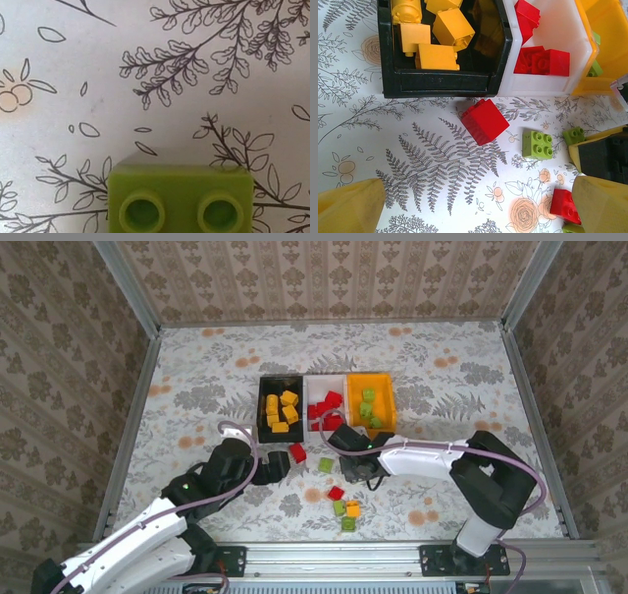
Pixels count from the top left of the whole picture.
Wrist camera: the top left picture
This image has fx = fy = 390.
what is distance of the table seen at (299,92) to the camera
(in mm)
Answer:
Around 89mm.
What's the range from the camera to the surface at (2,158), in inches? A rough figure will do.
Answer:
Around 4in.
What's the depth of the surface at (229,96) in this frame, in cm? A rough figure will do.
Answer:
Around 9cm.
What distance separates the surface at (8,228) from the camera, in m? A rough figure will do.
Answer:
Around 0.10m.
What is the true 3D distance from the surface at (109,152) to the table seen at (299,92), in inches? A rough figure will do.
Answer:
Around 2in.
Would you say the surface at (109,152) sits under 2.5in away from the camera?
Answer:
No.
